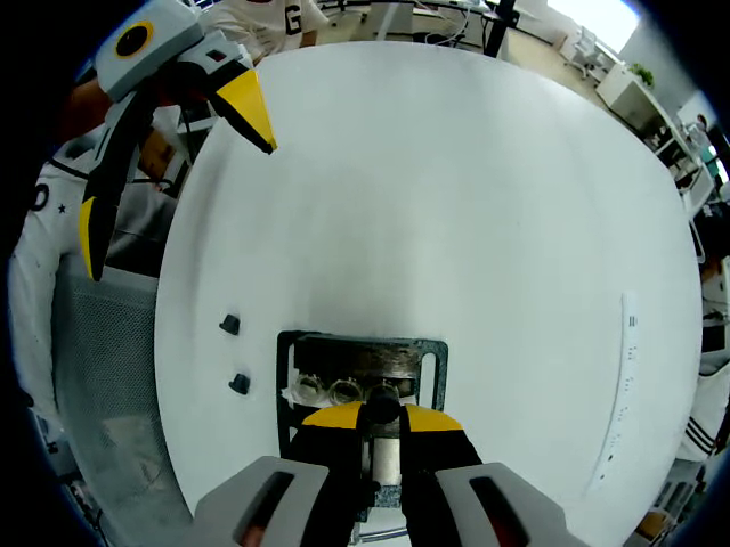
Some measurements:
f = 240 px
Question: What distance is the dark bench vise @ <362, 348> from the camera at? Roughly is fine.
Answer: 15 centimeters

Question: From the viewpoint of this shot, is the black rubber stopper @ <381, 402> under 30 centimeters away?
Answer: Yes

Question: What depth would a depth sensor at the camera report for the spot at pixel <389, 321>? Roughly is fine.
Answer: 19 centimeters

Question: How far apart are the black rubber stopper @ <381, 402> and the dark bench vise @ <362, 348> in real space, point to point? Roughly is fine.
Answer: 4 centimeters

